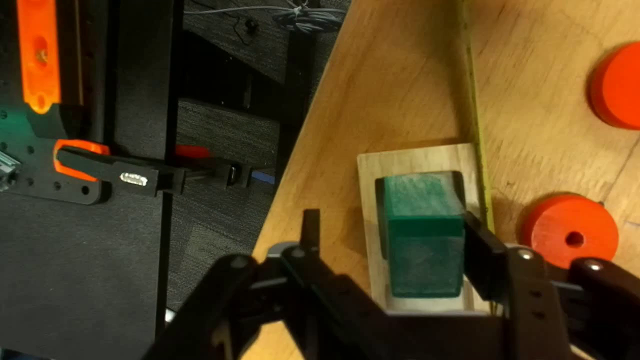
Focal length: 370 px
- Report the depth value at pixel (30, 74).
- About 0.264 m.
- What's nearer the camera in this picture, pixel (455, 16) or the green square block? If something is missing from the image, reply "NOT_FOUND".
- The green square block.
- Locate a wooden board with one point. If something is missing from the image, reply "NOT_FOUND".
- (415, 159)
